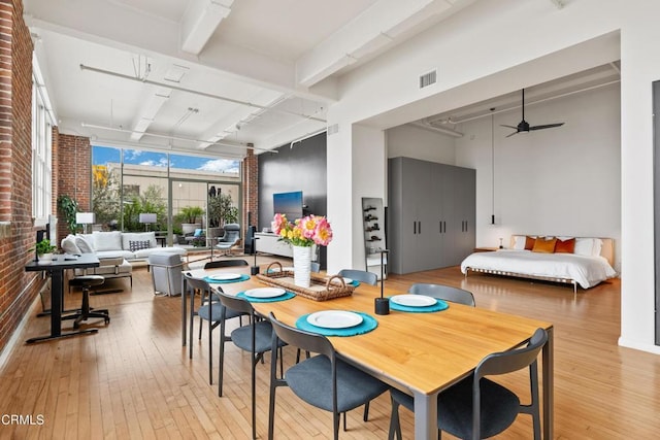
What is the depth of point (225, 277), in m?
2.672
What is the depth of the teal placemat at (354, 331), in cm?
153.9
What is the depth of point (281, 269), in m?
2.832
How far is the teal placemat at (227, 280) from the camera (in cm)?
260.2
